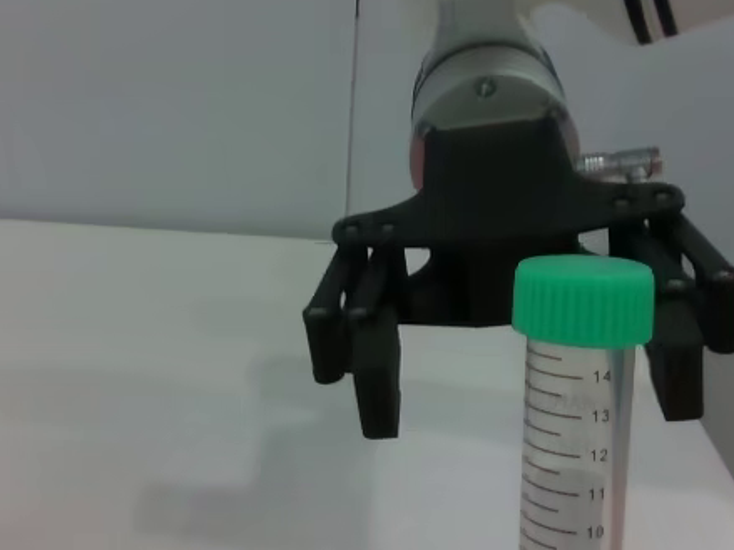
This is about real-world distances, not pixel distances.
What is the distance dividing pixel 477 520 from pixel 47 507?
208 millimetres

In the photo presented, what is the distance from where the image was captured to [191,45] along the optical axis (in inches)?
31.56

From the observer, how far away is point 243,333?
26.49 inches

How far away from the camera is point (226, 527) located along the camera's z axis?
1.577 ft

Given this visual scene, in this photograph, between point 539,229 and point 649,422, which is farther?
point 649,422

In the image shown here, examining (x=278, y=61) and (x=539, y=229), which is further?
(x=278, y=61)

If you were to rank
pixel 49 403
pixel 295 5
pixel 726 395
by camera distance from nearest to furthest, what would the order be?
1. pixel 49 403
2. pixel 295 5
3. pixel 726 395

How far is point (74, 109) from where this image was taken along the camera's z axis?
0.82 meters

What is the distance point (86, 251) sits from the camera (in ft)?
2.57

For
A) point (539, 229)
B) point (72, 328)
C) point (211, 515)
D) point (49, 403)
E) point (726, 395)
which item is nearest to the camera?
point (539, 229)

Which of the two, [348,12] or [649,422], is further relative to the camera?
[348,12]

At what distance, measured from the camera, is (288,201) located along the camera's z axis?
859 millimetres

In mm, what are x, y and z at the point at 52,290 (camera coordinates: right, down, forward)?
(-223, 11, 712)

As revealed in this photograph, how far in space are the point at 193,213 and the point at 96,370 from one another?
0.27m

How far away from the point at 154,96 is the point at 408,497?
0.44 m

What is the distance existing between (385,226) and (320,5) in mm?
517

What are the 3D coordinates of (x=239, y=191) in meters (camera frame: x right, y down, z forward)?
(-0.107, -0.071, 0.854)

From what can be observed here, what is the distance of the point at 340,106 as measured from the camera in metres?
0.83

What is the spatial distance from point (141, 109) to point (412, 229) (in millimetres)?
559

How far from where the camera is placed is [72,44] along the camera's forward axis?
798mm

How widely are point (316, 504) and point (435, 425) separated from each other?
0.11 m

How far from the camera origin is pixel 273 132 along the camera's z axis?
2.735 ft

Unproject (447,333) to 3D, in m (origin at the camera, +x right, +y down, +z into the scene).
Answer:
(0.055, 0.040, 0.698)
